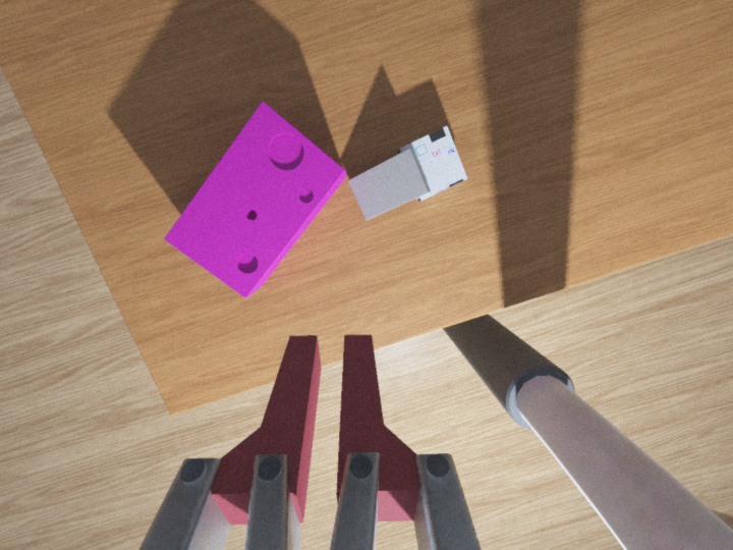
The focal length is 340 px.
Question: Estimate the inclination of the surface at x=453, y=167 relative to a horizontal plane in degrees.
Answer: 0°

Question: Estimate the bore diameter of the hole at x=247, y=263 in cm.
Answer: 2 cm

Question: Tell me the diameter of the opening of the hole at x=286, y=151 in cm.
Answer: 3 cm

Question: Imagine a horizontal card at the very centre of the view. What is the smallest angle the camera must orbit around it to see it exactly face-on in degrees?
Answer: 11°

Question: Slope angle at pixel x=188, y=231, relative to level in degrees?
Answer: 0°

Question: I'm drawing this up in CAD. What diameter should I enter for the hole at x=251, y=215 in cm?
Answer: 1 cm

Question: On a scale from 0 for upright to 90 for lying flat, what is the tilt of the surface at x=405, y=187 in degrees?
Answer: 65°

